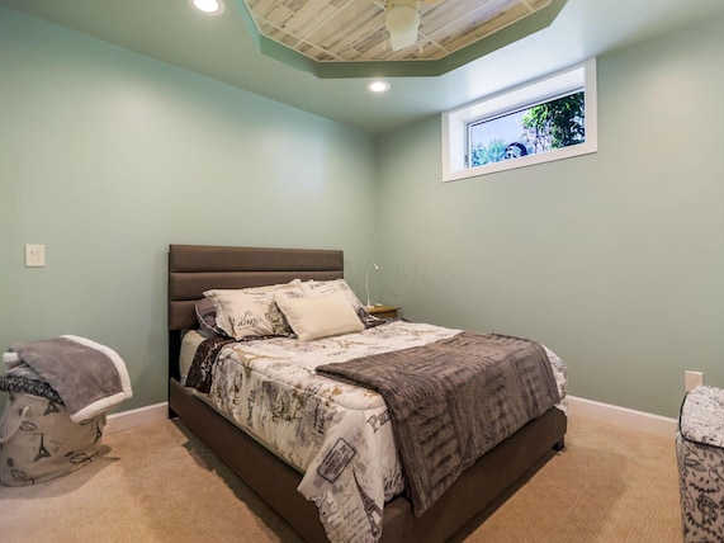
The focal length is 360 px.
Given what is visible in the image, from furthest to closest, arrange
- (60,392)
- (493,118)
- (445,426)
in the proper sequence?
1. (493,118)
2. (60,392)
3. (445,426)

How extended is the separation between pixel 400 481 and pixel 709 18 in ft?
10.3

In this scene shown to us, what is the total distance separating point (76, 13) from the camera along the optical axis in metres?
2.19

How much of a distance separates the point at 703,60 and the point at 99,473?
423 centimetres

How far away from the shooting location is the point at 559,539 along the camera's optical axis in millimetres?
1430

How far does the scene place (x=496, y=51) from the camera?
249cm

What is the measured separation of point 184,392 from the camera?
248cm

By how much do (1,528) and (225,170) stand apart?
2407mm

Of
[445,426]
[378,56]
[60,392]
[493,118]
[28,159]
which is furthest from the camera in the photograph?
[493,118]

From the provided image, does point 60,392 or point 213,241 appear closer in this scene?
point 60,392

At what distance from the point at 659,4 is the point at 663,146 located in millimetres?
813

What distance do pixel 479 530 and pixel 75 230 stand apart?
9.17 ft

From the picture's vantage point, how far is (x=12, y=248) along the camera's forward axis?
215cm

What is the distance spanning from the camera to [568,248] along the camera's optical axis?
107 inches

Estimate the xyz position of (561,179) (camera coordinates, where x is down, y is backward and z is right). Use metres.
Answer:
(-0.71, -2.74, 1.54)

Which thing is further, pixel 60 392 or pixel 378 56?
pixel 378 56

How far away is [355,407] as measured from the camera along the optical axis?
125 cm

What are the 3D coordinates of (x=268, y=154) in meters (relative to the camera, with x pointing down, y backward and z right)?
(-1.05, -3.25, -0.83)

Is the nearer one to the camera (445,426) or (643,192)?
(445,426)

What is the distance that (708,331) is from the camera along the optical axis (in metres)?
2.15

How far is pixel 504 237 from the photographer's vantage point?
121 inches

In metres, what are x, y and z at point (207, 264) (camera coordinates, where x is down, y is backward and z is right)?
(-0.05, -2.78, -1.17)

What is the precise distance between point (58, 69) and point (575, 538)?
3.69 m
